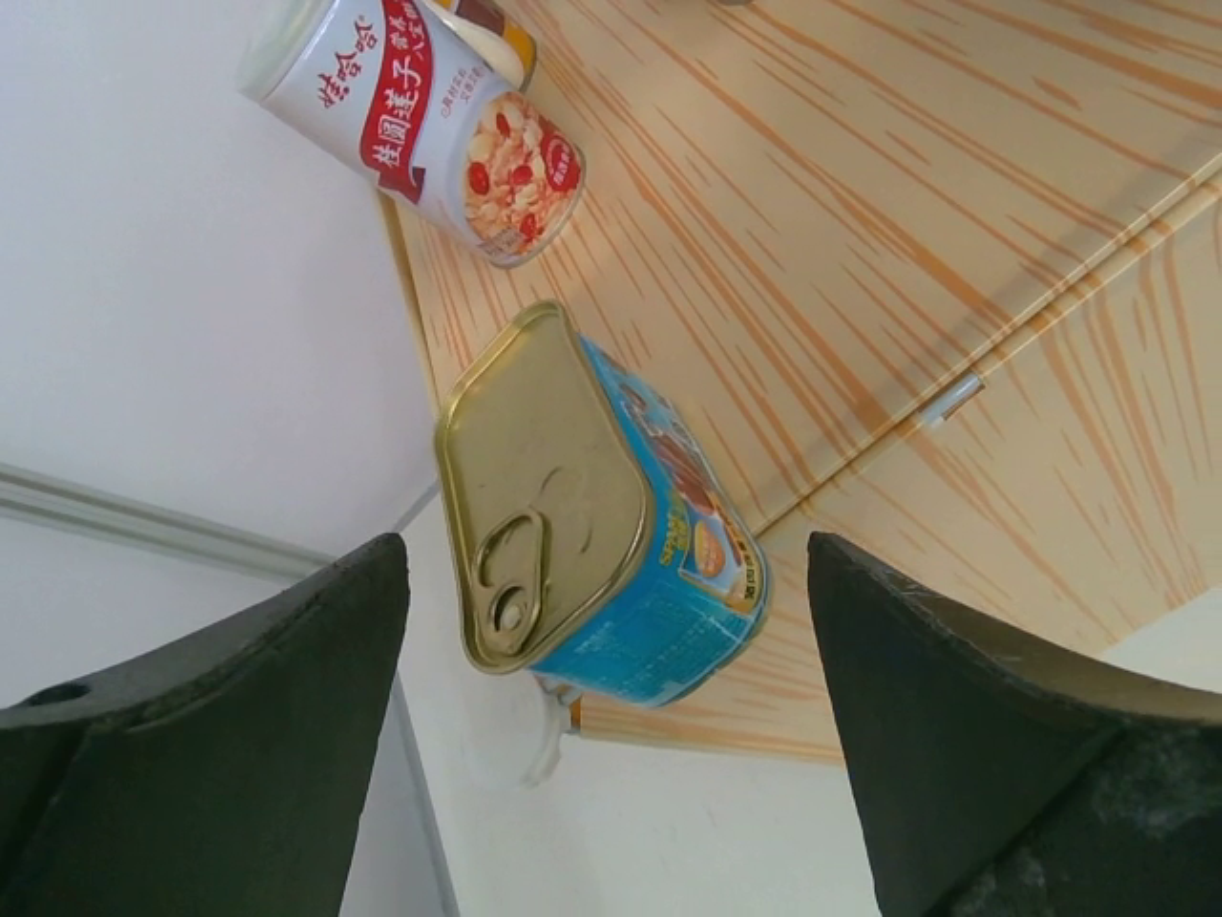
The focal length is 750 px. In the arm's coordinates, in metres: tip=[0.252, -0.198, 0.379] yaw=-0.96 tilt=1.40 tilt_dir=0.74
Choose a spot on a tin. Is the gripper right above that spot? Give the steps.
Tin: at (613, 574)
Where the gripper would land: (605, 552)
Offset right in the image ≈ 0.005 m
Offset up in the image ≈ -0.007 m
Image right, in the arm's axes = (cos(yaw), sin(yaw)) = (cos(-0.96), sin(-0.96)) = (0.574, -0.819)
Image up, in the arm's axes = (-sin(yaw), cos(yaw)) = (0.819, 0.574)
Move = offset right × image right + offset up × image up = 0.005 × (0.574, -0.819) + (-0.007) × (0.819, 0.574) = (-0.003, -0.008) m
Goal = tip + move = (0.252, -0.198) + (-0.003, -0.008) = (0.249, -0.206) m
Distance to move = √((-0.003)² + (-0.008)²) = 0.009 m
Lined up (within 0.02 m)? 0.009 < 0.02, so yes
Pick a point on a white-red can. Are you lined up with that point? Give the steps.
White-red can: at (371, 77)
Where the gripper would land: (605, 552)
Offset right in the image ≈ -0.076 m
Offset up in the image ≈ 0.178 m
Image right, in the arm's axes = (cos(yaw), sin(yaw)) = (cos(-0.96), sin(-0.96)) = (0.574, -0.819)
Image up, in the arm's axes = (-sin(yaw), cos(yaw)) = (0.819, 0.574)
Move = offset right × image right + offset up × image up = -0.076 × (0.574, -0.819) + 0.178 × (0.819, 0.574) = (0.102, 0.164) m
Goal = tip + move = (0.252, -0.198) + (0.102, 0.164) = (0.354, -0.034) m
Distance to move = √(0.102² + 0.164²) = 0.193 m
Lined up (within 0.02 m)? 0.193 ≥ 0.02, so no
